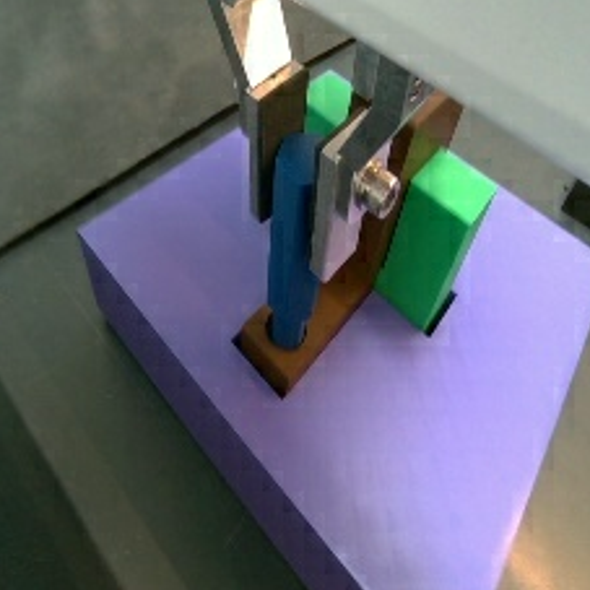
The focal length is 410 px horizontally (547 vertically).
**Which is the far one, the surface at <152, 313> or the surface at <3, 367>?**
The surface at <3, 367>.

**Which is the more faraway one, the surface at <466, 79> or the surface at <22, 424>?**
The surface at <22, 424>.

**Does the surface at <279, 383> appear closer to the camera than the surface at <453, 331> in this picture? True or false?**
True.

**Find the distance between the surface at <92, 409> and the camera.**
0.223 m.

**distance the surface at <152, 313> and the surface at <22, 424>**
0.093 m.

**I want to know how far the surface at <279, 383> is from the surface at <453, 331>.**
0.097 m.

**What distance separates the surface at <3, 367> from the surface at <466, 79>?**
0.262 m.

